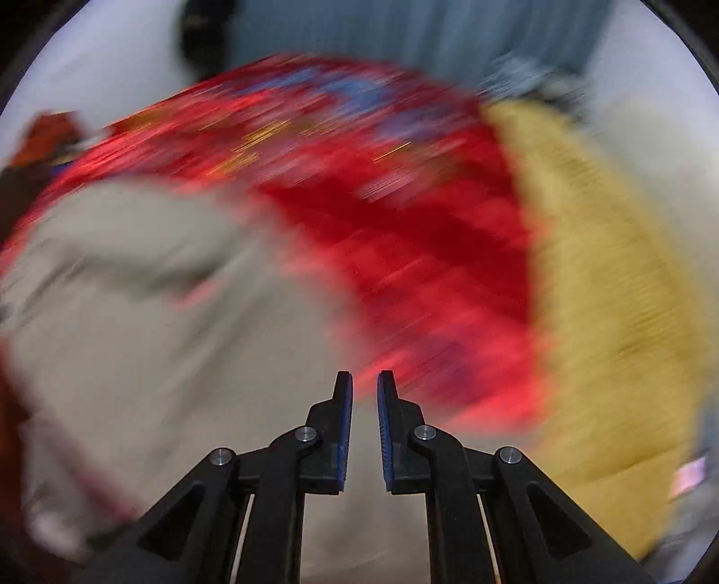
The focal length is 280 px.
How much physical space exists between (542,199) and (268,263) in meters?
0.49

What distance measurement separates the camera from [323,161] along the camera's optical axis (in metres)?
0.36

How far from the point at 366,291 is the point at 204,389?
166mm

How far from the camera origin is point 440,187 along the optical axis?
0.37 metres

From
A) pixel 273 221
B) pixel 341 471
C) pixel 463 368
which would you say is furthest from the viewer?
pixel 273 221

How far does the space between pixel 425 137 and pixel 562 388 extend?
1.639 feet

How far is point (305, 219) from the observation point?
29.8 centimetres

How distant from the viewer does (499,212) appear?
36.0 cm

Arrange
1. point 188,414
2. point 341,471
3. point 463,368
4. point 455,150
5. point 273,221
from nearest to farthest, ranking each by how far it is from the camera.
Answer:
point 341,471 < point 188,414 < point 463,368 < point 273,221 < point 455,150

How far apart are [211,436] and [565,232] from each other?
0.56 metres

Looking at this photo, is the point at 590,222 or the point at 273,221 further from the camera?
the point at 590,222

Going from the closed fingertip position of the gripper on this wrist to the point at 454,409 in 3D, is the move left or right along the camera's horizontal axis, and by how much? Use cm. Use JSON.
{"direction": "right", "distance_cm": 7.4}

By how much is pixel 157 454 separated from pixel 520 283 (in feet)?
1.32

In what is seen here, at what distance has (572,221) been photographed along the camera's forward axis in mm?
403

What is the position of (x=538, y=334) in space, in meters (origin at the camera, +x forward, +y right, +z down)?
(0.257, 0.192, 0.030)

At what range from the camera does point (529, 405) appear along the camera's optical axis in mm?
212

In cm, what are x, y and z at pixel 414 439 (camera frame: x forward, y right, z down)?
(7.5, 1.5, 3.9)

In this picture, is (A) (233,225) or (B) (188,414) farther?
(A) (233,225)

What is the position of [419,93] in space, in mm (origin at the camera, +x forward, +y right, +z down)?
(678, 184, -691)

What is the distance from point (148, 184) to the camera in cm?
28.7

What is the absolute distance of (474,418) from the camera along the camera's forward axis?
0.20m

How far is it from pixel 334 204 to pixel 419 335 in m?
0.19

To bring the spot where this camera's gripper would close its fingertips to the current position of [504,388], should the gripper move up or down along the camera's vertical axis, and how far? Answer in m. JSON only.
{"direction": "down", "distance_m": 0.038}

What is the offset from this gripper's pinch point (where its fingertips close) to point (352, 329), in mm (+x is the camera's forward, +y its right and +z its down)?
(105, -10, -17)

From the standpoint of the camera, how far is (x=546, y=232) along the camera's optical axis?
14.22 inches

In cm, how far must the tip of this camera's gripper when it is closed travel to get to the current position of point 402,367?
9.8
